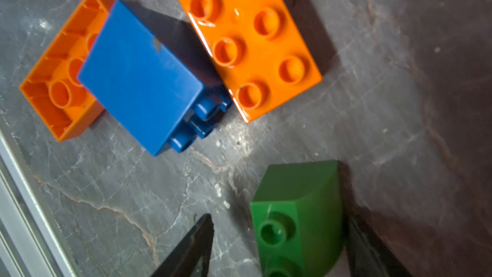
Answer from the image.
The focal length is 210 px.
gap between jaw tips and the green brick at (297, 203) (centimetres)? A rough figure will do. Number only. 3
